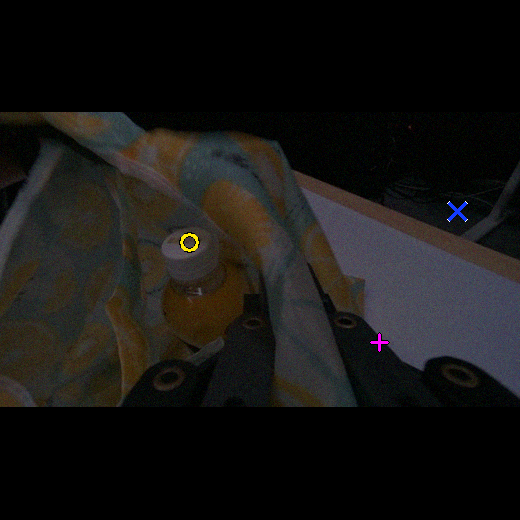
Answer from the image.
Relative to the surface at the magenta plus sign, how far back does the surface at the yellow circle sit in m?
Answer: 0.087
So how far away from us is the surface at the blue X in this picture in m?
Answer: 1.553
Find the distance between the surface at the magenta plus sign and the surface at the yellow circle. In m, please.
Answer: 0.115
